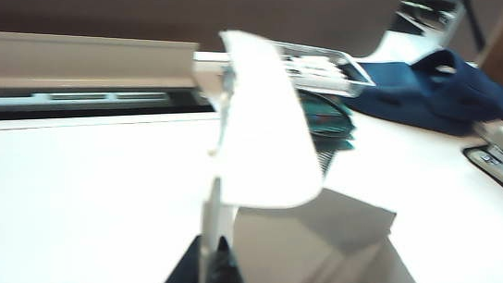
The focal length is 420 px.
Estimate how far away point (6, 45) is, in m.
0.50
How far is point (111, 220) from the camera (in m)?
0.38
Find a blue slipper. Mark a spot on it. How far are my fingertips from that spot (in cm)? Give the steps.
Where the fingertips would meet: pixel (209, 251), depth ≈ 9.5 cm
Blue slipper: pixel (438, 93), depth ≈ 67.7 cm
Forward = object depth − fingertip depth = 67.7 − 9.5 = 58.2 cm
Right of the fingertips ≈ 31.2 cm
Down from the fingertips ≈ -2.1 cm
Distance = √(forward² + right² + down²) = √(58.2² + 31.2² + (-2.1)²) = 66.1 cm
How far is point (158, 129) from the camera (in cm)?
50.4
